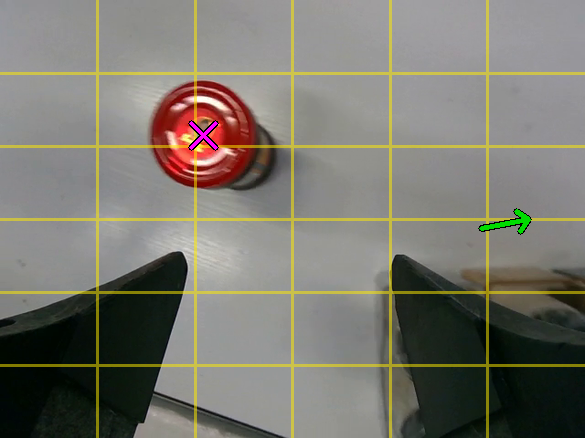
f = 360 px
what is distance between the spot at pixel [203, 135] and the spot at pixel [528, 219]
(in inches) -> Around 12.0 inches
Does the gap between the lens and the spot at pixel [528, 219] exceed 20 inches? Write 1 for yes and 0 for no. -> 0
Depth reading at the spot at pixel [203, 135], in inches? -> Around 8.4 inches
